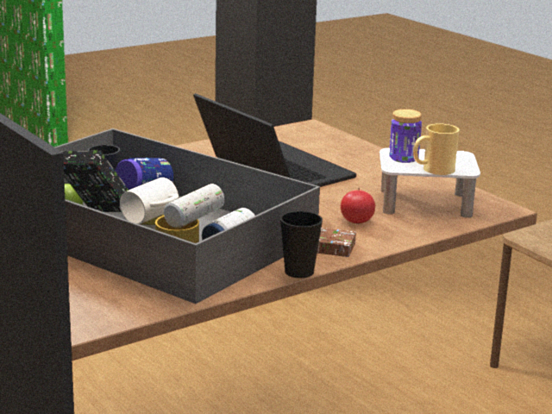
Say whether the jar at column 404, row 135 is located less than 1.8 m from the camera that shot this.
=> No
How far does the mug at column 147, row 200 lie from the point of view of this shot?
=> Around 2.31 m
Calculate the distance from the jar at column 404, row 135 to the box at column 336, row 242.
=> Around 0.36 m
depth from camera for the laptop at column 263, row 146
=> Around 2.61 m
